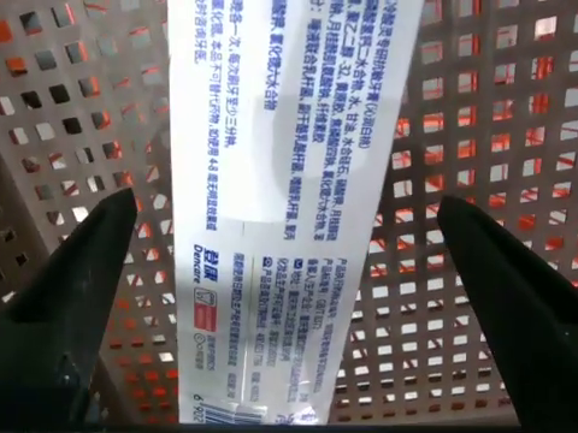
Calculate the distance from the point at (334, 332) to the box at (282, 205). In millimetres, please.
36 millimetres.

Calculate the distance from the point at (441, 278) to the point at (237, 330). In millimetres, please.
105 millimetres.

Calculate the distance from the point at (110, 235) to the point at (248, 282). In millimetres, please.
41 millimetres.

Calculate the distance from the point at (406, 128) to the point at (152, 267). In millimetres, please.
113 millimetres.

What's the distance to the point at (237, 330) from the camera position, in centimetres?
9.3 centimetres.

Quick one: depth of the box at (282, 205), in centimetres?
8.0 centimetres.

